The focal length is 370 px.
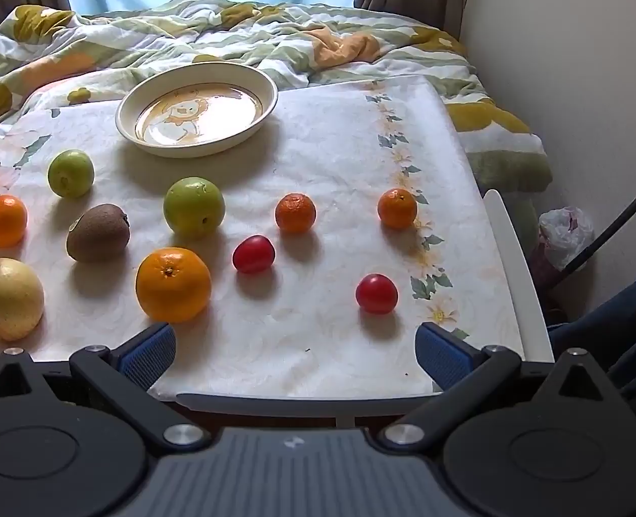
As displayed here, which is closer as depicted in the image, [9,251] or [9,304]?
[9,304]

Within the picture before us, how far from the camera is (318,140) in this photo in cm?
41.0

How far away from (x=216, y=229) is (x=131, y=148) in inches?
6.75

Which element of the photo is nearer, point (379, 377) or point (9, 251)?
point (379, 377)

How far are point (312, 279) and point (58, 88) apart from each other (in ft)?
2.89

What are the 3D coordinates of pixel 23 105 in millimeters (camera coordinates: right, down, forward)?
(-792, -405, 725)

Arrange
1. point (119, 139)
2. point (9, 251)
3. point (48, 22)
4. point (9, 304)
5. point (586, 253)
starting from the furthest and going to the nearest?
point (48, 22)
point (586, 253)
point (119, 139)
point (9, 251)
point (9, 304)

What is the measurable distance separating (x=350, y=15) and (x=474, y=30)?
0.46m

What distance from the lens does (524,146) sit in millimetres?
584

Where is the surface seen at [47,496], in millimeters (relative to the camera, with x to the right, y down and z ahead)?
(-37, 35, 34)

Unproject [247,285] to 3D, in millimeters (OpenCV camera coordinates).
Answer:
(-56, 21, 298)

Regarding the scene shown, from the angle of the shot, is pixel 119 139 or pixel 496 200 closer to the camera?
pixel 496 200

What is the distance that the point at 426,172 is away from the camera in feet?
1.27

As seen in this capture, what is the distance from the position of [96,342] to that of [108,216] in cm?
10.6

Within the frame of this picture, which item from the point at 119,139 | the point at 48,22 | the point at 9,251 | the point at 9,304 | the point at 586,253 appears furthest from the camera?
the point at 48,22

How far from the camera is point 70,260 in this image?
294mm

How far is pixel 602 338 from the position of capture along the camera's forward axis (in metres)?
0.35

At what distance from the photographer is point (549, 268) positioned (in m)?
0.72

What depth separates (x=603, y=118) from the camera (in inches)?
23.75

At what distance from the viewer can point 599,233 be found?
2.162 ft

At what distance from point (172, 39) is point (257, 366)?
992 millimetres

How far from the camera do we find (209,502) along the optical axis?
42 millimetres

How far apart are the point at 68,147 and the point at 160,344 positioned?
0.41 m
